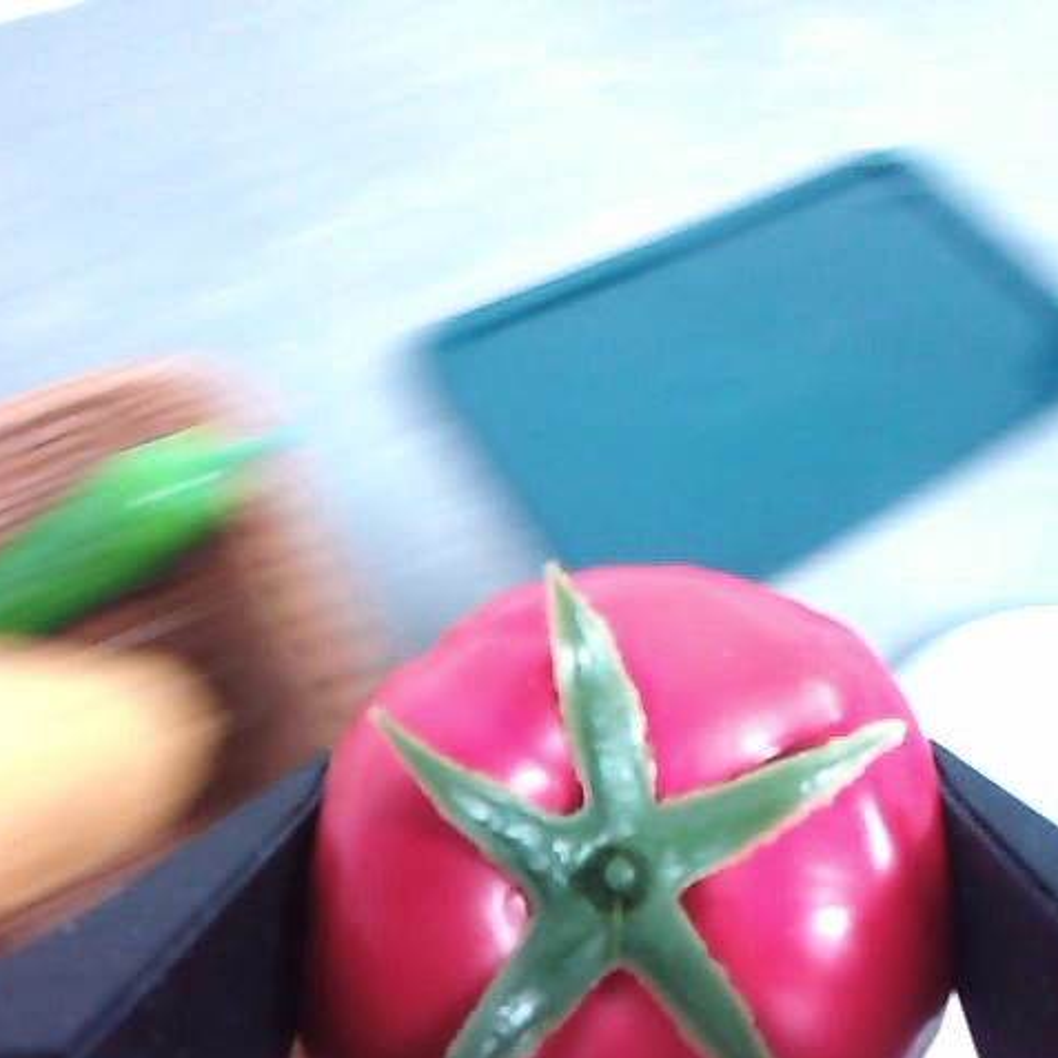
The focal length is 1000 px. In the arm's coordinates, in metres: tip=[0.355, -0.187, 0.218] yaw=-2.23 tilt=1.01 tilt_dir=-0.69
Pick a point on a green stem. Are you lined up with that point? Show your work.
Green stem: at (617, 868)
Where the gripper would land if it went straight down: (641, 775)
Gap right in the picture: about -0.004 m
Gap up in the picture: about -0.017 m
Picture right, in the arm's axes = (cos(yaw), sin(yaw)) = (cos(-2.23), sin(-2.23)) = (-0.612, -0.790)
Picture up, in the arm's axes = (-sin(yaw), cos(yaw)) = (0.790, -0.612)
Move = gap right * picture right + gap up * picture up = -0.004 * (-0.612, -0.790) + (-0.017) * (0.790, -0.612) = (-0.011, 0.014) m
Goal = tip + move = (0.355, -0.187) + (-0.011, 0.014) = (0.344, -0.173) m
Length of the move = sqrt((-0.011)^2 + 0.014^2) = 0.018 m
Lined up (within 0.02 m)? 0.018 < 0.02, so yes
